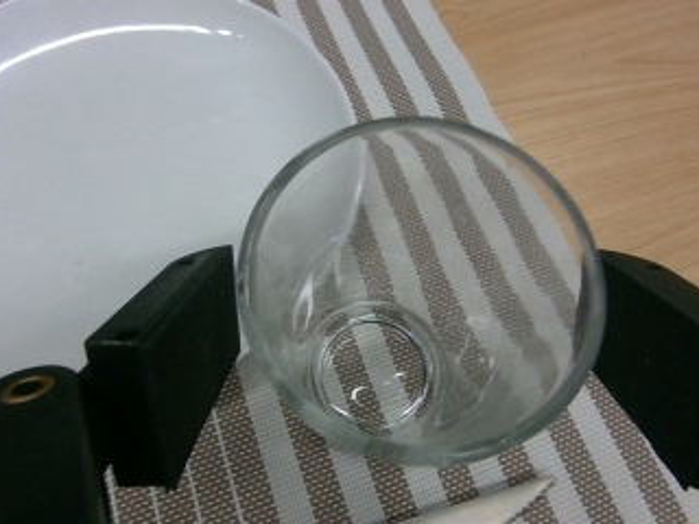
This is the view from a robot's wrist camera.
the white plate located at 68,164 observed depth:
8.1 inches.
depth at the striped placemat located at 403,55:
9.7 inches.
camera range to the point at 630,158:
9.0 inches.
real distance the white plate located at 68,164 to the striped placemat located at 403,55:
6.6 inches.
